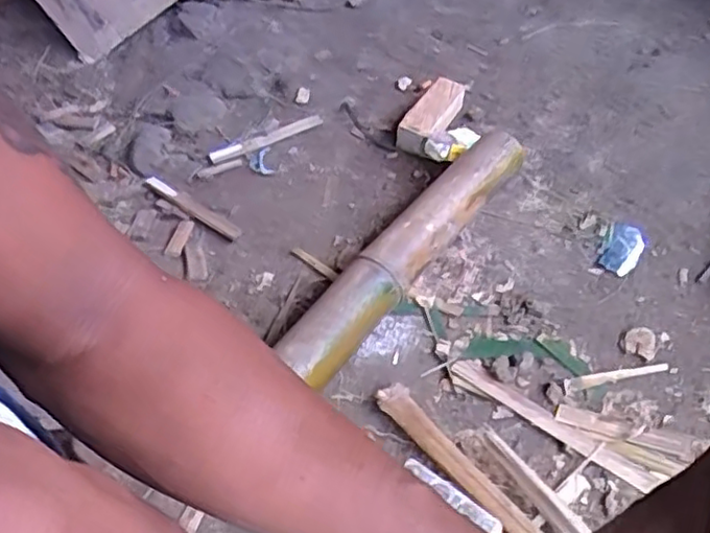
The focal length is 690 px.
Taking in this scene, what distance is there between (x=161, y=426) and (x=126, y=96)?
38.00 inches

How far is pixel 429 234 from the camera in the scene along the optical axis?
2.579 feet

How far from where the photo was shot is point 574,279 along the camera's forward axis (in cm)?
82.4

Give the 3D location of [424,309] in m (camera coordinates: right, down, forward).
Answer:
(0.080, 0.050, 0.796)

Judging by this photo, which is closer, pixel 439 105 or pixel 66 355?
pixel 66 355

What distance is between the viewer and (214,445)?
0.950 feet

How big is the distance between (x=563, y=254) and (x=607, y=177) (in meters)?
0.165

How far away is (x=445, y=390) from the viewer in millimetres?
733

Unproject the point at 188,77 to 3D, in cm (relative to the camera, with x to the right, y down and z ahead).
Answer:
(-27.2, -30.8, 112.6)

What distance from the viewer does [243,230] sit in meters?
0.907

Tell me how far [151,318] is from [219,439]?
6.0 centimetres

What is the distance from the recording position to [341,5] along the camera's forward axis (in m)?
1.316

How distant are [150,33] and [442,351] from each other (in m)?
0.870

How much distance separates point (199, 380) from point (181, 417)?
0.017 m

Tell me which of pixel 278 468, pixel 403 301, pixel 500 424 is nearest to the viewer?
pixel 278 468

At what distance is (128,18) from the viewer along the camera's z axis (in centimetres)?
124.3

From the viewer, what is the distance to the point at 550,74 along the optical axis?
1.090 meters

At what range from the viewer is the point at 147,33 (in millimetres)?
1275

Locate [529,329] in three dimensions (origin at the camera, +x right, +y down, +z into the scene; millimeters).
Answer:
(196, 71, 774)

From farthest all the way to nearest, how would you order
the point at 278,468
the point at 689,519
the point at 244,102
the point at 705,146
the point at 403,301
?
the point at 244,102 → the point at 705,146 → the point at 403,301 → the point at 278,468 → the point at 689,519

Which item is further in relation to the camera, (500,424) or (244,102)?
(244,102)

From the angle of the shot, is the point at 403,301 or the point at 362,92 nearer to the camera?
the point at 403,301

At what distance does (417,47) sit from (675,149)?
1.495 ft
